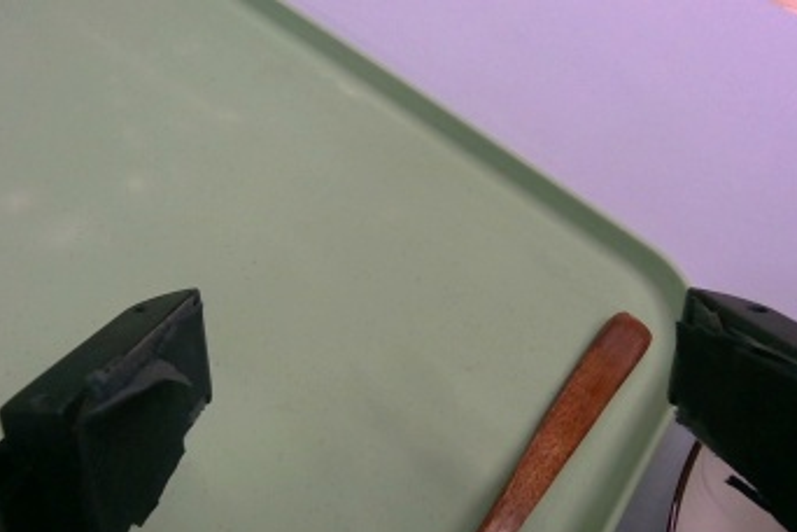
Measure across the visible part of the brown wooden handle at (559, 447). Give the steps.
Real size ≈ 1.4 cm
Endpoints: (536, 431), (573, 457)
Size in pixels = √((573 - 536)² + (457 - 431)²) = 45 px
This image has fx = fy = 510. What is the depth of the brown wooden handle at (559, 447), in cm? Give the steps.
Depth = focal length × real size / size in pixels = 510 × 1.4 / 45 = 15.9 cm
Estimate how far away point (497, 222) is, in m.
0.20
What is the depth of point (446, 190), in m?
0.21
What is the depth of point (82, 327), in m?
0.17
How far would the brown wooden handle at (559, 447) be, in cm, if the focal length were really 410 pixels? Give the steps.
Depth = focal length × real size / size in pixels = 410 × 1.4 / 45 = 12.8 cm
